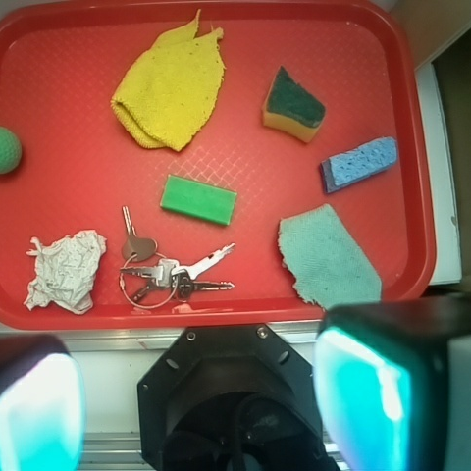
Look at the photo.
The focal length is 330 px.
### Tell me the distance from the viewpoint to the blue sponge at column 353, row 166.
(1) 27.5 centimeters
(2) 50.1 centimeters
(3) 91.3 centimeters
(1) 27.5 centimeters

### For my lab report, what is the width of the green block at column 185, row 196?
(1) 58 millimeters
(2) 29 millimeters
(2) 29 millimeters

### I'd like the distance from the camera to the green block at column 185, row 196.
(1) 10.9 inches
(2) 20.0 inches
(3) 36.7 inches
(1) 10.9 inches

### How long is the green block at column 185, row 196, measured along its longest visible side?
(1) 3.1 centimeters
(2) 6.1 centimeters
(2) 6.1 centimeters

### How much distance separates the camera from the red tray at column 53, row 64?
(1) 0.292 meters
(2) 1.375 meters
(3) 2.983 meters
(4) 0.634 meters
(1) 0.292 meters

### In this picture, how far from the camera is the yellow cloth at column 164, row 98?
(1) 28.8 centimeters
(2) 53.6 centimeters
(1) 28.8 centimeters

